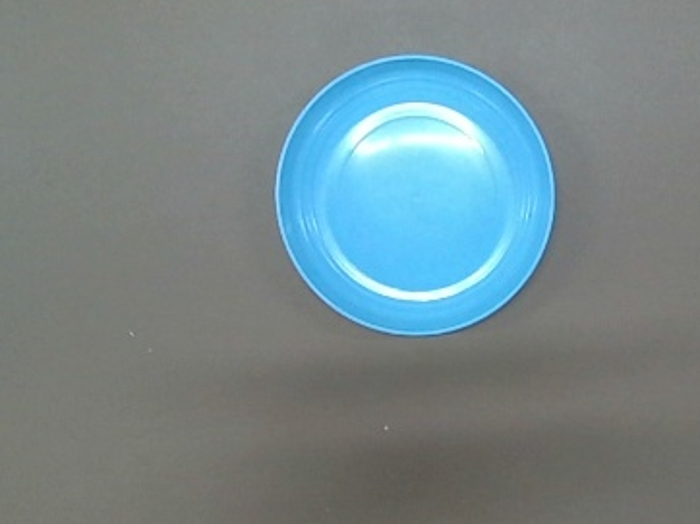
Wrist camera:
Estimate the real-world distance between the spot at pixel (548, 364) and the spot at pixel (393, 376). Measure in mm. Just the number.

119

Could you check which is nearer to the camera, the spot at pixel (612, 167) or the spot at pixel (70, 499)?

spot at pixel (612, 167)

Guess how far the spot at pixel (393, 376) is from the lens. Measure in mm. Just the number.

573

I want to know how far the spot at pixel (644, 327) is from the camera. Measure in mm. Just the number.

543

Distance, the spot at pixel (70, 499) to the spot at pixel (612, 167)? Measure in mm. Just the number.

492

